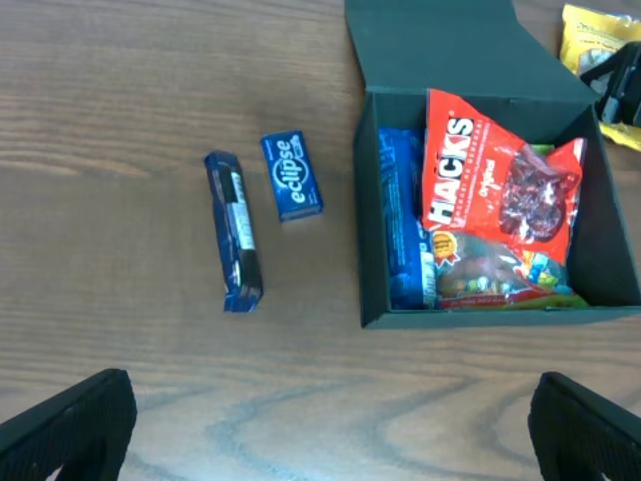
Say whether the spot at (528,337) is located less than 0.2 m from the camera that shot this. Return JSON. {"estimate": false}
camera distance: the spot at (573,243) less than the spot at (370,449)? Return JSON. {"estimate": false}
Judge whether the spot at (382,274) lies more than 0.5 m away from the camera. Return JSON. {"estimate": false}
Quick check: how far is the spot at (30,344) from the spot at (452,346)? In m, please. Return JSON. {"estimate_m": 0.340}
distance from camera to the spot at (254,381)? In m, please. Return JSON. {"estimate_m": 0.345}
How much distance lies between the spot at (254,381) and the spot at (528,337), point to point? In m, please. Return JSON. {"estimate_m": 0.238}
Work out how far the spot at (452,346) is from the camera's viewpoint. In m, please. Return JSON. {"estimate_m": 0.367}
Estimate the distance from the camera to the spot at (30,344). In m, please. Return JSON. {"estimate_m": 0.339}
